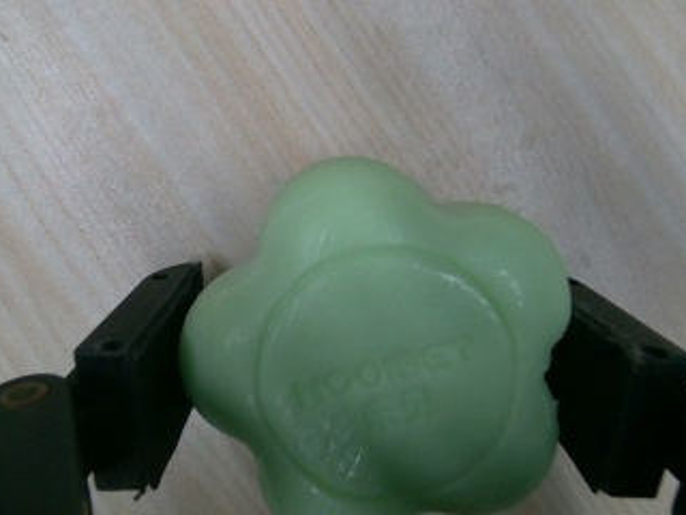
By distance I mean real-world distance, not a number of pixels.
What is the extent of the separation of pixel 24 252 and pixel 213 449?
0.061m

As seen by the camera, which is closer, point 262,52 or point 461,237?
point 461,237

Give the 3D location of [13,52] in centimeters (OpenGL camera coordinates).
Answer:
(-6.9, 4.3, -9.3)

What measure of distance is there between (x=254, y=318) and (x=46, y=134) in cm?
7.1

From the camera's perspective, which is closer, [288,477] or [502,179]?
[288,477]

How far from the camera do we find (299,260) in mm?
60

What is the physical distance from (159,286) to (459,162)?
0.066m

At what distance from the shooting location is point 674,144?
10.5 centimetres

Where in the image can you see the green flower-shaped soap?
[378, 342]

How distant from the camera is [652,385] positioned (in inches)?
2.61

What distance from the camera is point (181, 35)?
0.095m

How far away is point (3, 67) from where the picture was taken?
93 mm

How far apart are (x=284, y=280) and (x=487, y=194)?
0.060 metres

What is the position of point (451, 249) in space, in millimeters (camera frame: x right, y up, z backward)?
(14, 1, -61)

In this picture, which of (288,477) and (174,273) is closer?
(288,477)

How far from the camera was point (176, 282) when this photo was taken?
7.9cm

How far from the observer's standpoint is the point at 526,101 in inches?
4.00

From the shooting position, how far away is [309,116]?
0.099 meters
